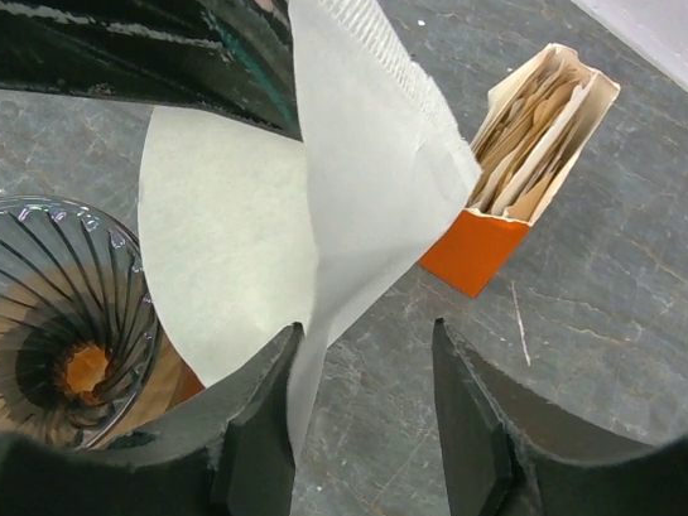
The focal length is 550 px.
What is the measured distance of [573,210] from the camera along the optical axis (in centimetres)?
46.5

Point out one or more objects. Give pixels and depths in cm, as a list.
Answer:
- white coffee filter [347, 184]: 11.3 cm

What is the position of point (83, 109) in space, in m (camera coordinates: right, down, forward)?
(-0.218, -0.125, 0.475)

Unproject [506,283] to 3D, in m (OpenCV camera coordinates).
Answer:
(0.133, 0.020, 0.435)

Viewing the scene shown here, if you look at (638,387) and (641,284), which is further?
(641,284)

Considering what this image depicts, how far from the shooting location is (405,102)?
0.118 metres

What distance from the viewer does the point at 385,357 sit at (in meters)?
0.406

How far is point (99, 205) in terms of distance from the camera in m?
0.442

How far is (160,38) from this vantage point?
93 mm

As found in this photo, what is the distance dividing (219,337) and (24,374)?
0.147 m

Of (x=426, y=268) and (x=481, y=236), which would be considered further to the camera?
(x=426, y=268)

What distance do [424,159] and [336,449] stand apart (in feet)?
0.978

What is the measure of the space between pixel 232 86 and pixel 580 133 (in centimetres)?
30.5

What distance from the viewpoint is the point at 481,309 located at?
42.4cm

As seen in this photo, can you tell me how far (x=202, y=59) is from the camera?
0.319 ft

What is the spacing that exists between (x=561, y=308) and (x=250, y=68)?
1.278 ft

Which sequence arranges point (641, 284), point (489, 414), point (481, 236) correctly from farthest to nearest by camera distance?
point (641, 284) > point (481, 236) > point (489, 414)

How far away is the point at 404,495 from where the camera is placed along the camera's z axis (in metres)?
0.369
